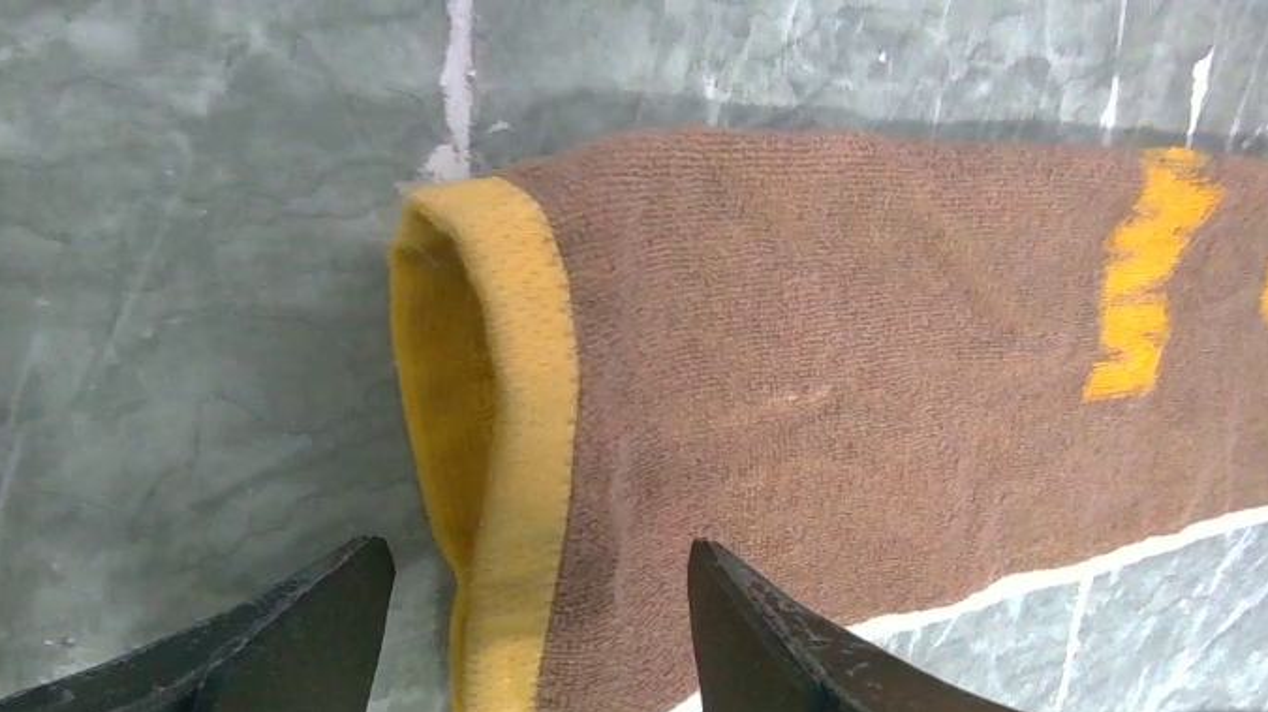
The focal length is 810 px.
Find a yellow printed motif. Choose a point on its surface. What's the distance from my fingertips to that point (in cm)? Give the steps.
Where the fingertips would meet: pixel (531, 551), depth ≈ 14.9 cm
Yellow printed motif: pixel (1178, 198), depth ≈ 22.3 cm
Forward = object depth - fingertip depth = 22.3 - 14.9 = 7.4 cm
Right of the fingertips ≈ 17.7 cm
Down from the fingertips ≈ -8.9 cm
Straight-line distance = sqrt(forward^2 + right^2 + down^2) = sqrt(7.4^2 + 17.7^2 + (-8.9)^2) = 21.1 cm
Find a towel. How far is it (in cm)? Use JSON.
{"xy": [917, 365], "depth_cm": 19.3}
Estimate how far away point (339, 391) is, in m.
0.141
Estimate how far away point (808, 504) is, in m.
0.187
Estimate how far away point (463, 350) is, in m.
0.137
